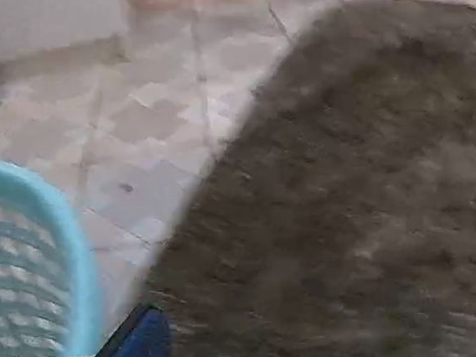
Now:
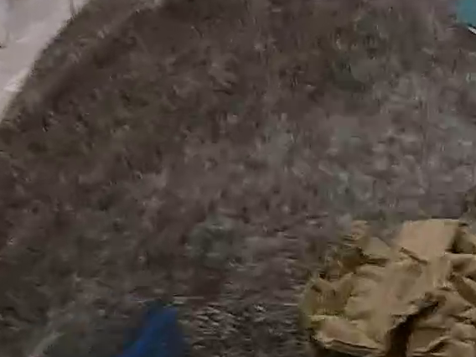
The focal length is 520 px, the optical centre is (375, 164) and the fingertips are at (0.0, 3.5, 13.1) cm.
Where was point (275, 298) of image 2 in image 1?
out of view
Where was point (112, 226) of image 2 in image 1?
[404, 186]
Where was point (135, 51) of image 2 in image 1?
[382, 74]
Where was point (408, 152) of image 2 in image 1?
out of view
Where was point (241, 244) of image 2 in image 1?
out of view
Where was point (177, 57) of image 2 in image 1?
[416, 84]
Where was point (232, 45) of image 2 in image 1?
[457, 83]
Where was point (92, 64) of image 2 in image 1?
[350, 77]
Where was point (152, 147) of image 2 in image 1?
[418, 142]
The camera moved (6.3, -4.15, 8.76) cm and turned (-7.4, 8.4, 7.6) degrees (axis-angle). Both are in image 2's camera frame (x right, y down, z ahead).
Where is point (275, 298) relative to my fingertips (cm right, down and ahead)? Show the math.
Match in image 1: out of view, so can't triangulate
Estimated depth ≈ 14.2 cm
Right of the camera ≈ -2.8 cm
Down from the camera ≈ 3.8 cm
From the fingertips = (right, down, depth) - fingertips = (-2.8, 3.8, 14.2) - (0.0, 3.5, 13.1) = (-2.8, 0.3, 1.1) cm
Is that point where the fingertips would close? maybe
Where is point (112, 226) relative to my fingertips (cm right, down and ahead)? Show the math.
Match in image 1: (404, 186)
Lens distortion: too large to triangulate
Estimated depth ≈ 15.5 cm
Right of the camera ≈ -8.7 cm
Down from the camera ≈ 2.0 cm
From the fingertips = (right, down, depth) - fingertips = (-8.7, 2.0, 15.5) - (0.0, 3.5, 13.1) = (-8.7, -1.5, 2.4) cm
Is that point where the fingertips would close? no
